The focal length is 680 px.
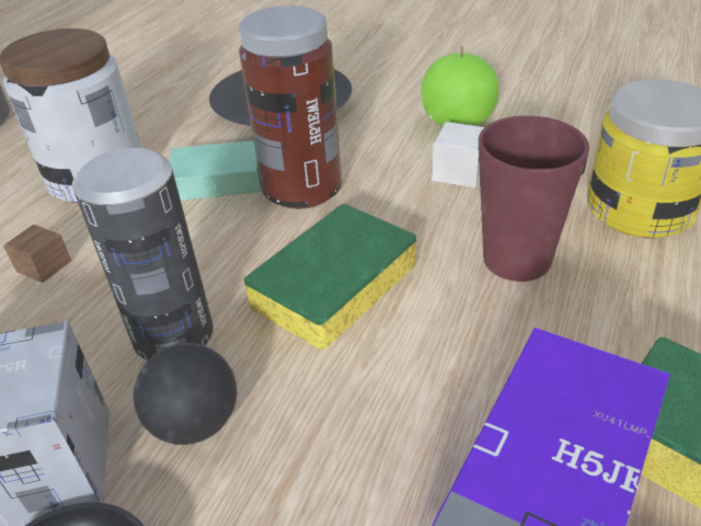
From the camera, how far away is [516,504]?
26.3 centimetres

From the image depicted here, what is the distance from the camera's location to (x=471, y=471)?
0.275 metres

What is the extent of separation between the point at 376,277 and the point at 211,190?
194mm

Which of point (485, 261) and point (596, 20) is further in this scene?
point (596, 20)

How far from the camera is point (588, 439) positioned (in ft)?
0.928

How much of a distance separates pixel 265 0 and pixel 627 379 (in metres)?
0.804

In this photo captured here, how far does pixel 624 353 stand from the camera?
0.433 meters

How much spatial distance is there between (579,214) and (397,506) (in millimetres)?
298

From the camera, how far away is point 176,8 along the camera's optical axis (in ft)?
3.091

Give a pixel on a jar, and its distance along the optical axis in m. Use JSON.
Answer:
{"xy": [67, 102], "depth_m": 0.530}

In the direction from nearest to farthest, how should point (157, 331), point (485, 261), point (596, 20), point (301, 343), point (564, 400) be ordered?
1. point (564, 400)
2. point (157, 331)
3. point (301, 343)
4. point (485, 261)
5. point (596, 20)

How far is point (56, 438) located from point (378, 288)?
0.224 m

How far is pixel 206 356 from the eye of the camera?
382 millimetres

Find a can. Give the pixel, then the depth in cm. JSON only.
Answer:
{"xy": [145, 248], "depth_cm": 38.3}

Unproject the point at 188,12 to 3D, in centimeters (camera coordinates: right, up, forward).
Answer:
(-21.6, 33.6, 92.8)

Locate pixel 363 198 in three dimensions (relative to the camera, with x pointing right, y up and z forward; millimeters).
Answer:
(11, 54, 578)

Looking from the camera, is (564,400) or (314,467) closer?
(564,400)

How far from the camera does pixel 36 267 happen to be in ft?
1.661

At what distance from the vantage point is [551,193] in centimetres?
43.0
